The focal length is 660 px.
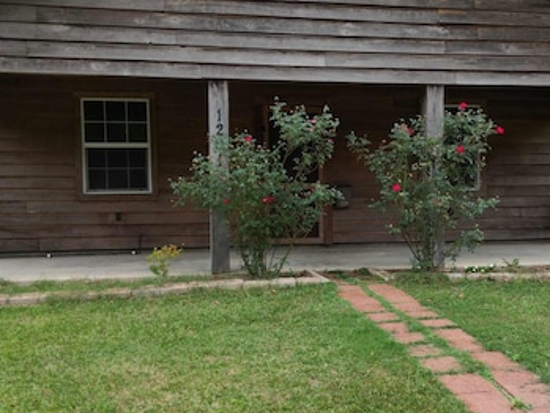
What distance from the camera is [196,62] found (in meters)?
6.94

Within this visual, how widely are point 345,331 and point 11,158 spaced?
20.4 feet

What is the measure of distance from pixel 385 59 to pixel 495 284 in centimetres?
273

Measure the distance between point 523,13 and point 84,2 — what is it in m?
4.85

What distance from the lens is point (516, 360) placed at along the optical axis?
411 cm

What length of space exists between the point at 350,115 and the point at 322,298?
4709 millimetres

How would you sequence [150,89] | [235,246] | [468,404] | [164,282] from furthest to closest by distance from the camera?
[150,89] → [235,246] → [164,282] → [468,404]

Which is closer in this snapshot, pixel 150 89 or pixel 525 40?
pixel 525 40

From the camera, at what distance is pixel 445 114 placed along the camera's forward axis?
7417 mm

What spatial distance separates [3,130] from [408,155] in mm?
5617

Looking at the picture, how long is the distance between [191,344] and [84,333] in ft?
2.94

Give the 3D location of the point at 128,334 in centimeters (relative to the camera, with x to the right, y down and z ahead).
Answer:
(-106, 93, 482)

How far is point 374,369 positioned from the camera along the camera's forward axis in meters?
3.94

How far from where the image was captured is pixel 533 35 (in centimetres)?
748

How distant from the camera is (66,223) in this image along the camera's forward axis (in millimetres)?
9319

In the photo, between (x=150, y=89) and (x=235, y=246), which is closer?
(x=235, y=246)

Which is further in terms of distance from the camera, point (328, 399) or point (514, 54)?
point (514, 54)

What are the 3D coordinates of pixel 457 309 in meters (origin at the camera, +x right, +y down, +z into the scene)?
(1.56, 0.88, 5.50)

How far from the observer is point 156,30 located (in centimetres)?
685

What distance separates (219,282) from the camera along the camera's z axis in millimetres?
6418

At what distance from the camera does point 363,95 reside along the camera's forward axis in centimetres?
999

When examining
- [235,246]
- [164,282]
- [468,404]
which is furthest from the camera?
[235,246]

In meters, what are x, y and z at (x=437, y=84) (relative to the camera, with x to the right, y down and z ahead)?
(1.84, -1.38, 7.35)
